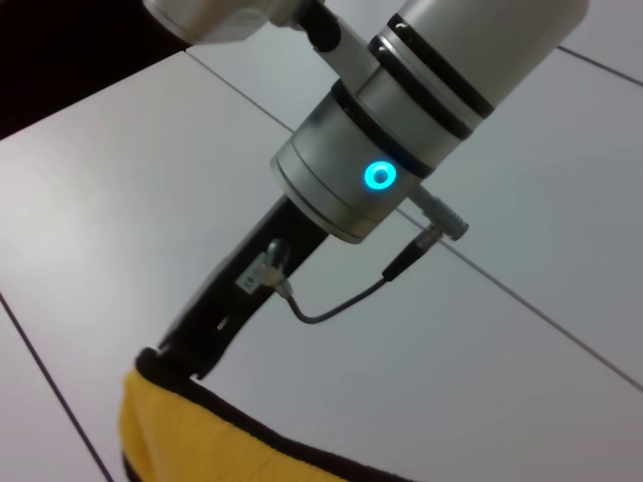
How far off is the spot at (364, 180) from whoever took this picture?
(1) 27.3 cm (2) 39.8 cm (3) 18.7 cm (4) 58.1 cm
1
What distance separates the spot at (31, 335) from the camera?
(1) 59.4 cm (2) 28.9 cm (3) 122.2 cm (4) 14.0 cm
1
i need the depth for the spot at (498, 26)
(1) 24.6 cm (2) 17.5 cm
1
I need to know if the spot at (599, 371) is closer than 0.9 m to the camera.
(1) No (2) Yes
2
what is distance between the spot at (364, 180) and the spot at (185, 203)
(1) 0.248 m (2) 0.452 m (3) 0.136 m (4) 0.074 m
2
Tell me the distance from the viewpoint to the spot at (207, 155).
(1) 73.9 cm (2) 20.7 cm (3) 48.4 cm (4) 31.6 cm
1
